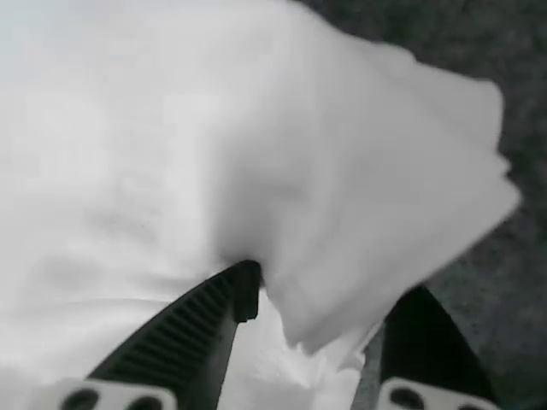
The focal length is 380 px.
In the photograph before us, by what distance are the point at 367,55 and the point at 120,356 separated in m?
0.09

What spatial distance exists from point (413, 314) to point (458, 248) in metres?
0.03

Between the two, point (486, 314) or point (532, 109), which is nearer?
point (532, 109)

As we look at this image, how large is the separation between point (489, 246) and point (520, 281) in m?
0.02

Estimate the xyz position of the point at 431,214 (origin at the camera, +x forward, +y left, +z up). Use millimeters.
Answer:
(108, -42, -3)

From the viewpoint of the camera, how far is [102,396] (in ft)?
0.23

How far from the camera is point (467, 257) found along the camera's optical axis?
112mm

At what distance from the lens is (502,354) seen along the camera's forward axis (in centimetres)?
13.4

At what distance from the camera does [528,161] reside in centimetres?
9.6

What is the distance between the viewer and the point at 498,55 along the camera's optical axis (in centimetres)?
8.3

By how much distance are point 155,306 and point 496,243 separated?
4.63 inches

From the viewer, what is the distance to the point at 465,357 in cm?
8.7

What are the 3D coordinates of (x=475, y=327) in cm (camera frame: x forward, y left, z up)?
(12.7, -6.4, -4.0)

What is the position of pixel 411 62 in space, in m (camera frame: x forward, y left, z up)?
(0.085, -0.028, 0.031)

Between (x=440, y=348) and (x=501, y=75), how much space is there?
6.3 cm

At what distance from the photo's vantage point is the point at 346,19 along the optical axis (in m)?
0.08

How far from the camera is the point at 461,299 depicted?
0.395 feet

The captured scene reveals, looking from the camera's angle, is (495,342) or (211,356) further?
(495,342)

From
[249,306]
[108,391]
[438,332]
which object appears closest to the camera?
[108,391]

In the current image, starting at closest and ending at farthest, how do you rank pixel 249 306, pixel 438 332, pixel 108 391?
1. pixel 108 391
2. pixel 438 332
3. pixel 249 306

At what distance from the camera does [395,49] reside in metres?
0.08

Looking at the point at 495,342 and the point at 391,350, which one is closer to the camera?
the point at 391,350
